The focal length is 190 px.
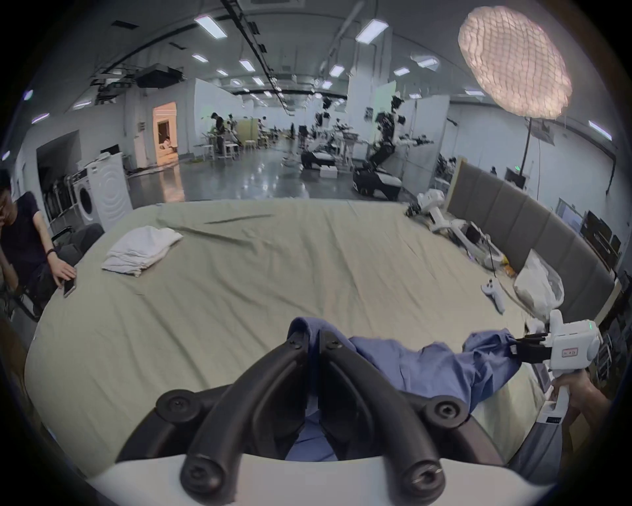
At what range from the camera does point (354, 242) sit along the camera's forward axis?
1.907ft

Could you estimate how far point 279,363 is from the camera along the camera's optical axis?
73 mm

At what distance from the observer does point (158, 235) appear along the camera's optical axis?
0.46 m

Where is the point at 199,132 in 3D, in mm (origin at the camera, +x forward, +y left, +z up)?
(4563, 3876, 4021)

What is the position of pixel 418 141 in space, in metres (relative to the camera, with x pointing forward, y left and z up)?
(1.958, -1.371, 1.506)

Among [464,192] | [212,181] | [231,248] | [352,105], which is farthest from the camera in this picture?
[352,105]

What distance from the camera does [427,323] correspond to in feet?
1.16

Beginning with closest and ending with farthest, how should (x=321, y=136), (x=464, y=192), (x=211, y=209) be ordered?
1. (x=211, y=209)
2. (x=464, y=192)
3. (x=321, y=136)

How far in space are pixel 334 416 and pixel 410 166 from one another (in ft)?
11.69

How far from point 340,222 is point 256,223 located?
307 millimetres

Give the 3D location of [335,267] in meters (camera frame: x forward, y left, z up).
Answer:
(0.476, -0.049, -0.036)

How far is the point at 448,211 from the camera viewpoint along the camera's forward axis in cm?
100.8

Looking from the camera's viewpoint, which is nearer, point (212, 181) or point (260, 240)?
point (260, 240)

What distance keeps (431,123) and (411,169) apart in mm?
902

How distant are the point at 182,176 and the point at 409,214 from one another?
4315mm

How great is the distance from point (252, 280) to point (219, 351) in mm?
181

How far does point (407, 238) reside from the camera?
2.155 ft

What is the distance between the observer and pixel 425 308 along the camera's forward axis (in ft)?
1.27

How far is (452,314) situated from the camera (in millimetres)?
372

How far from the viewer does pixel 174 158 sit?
4639mm

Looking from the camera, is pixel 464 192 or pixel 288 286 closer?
pixel 288 286

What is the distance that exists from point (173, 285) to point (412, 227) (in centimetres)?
87.9

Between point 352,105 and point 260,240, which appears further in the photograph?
point 352,105
